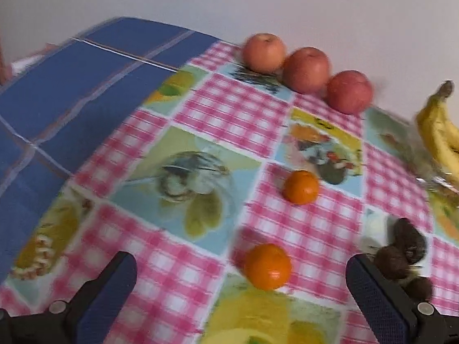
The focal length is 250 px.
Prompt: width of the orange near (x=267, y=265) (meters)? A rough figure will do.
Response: 0.04 m

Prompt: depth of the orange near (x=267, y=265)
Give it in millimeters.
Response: 178 mm

